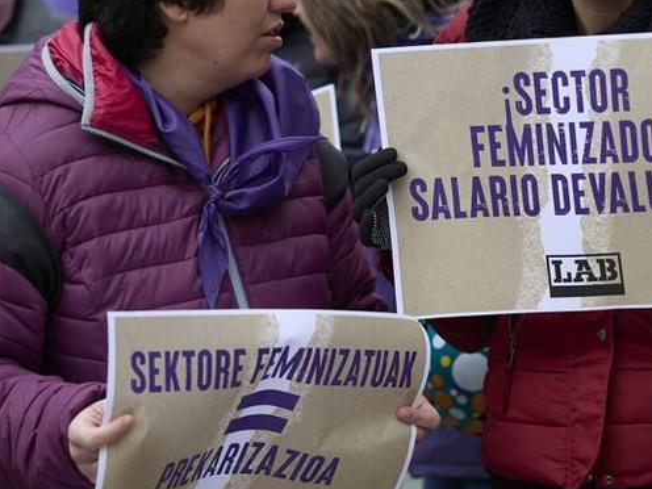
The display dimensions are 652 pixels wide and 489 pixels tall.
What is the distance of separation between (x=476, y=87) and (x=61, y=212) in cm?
66

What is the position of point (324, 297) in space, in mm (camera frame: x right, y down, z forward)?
(-3, 81, 3127)

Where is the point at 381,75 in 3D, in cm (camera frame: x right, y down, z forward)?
(8, -25, 309)

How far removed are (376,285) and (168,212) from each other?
0.61 metres

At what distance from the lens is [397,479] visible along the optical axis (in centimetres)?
300

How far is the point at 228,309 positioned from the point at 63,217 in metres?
0.27

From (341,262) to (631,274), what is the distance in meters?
0.46

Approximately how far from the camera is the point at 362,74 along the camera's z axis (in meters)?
4.06

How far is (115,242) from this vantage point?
291 cm

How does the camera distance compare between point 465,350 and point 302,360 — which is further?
point 465,350

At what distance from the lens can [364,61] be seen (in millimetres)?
4052

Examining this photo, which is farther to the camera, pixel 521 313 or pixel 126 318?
pixel 521 313

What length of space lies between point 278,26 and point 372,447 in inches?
25.2

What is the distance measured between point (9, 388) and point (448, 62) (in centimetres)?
82

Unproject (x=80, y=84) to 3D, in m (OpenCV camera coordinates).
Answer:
(-0.35, -0.23, 2.96)

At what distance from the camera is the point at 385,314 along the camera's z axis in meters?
2.85

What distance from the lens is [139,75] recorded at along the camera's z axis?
3.01 meters

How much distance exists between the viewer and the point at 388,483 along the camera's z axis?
3.00 meters

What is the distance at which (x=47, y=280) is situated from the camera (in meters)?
2.91

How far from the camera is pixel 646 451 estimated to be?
3.10 m
